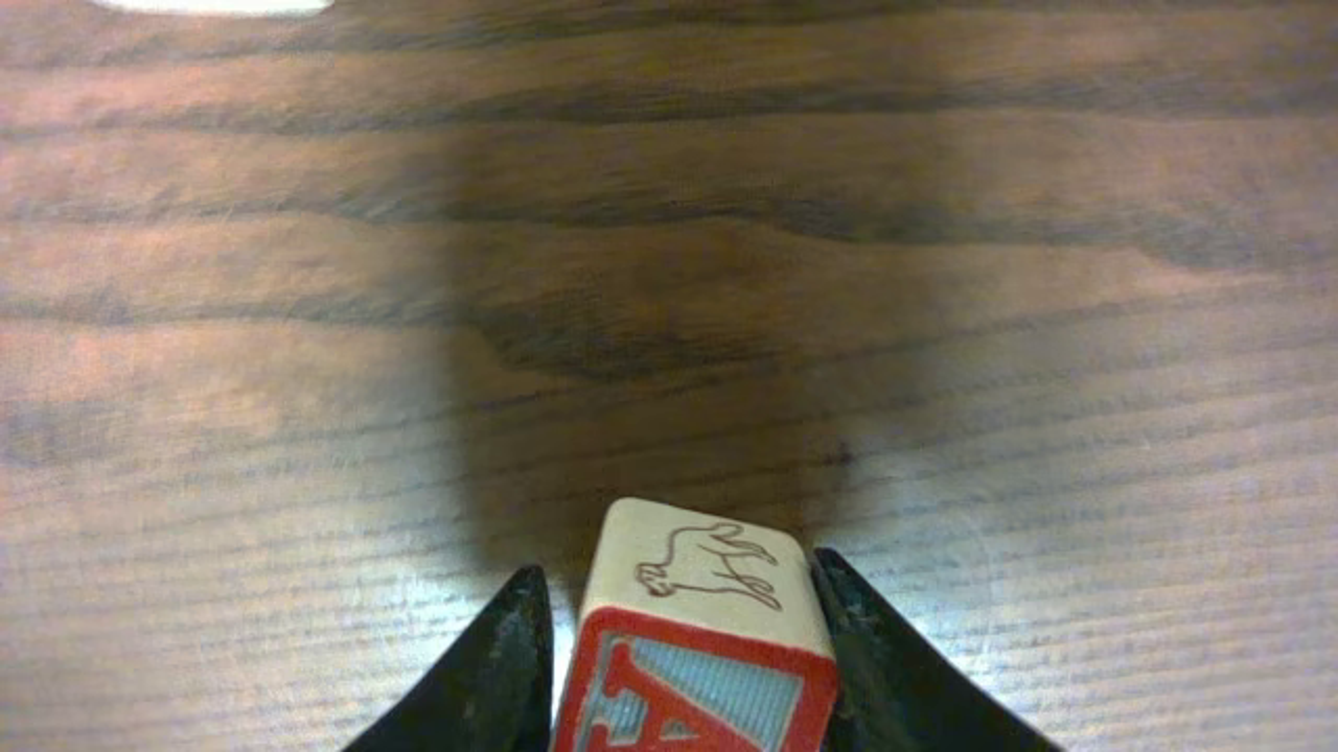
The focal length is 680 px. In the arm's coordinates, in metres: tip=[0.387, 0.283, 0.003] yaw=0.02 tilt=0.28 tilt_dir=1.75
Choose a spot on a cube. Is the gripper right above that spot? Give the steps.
Cube: pixel (697, 669)
Where the gripper would land: (660, 621)
Error right in the picture ~ 0.005 m
Error up in the picture ~ 0.005 m, after correcting for the viewing angle (in raw pixels, the point is below the landing spot)
Picture right, in the arm's axes = (cos(yaw), sin(yaw)) = (cos(0.02), sin(0.02)) = (1.000, 0.020)
Picture up, in the arm's axes = (-sin(yaw), cos(yaw)) = (-0.020, 1.000)
Move = error right * picture right + error up * picture up = 0.005 * (1.000, 0.020) + 0.005 * (-0.020, 1.000) = (0.005, 0.005) m
New position = tip + move = (0.387, 0.283) + (0.005, 0.005) = (0.392, 0.288) m
Length of the move = sqrt(0.005**2 + 0.005**2) = 0.007 m
Lined up (within 0.02 m)? 0.007 < 0.02, so yes
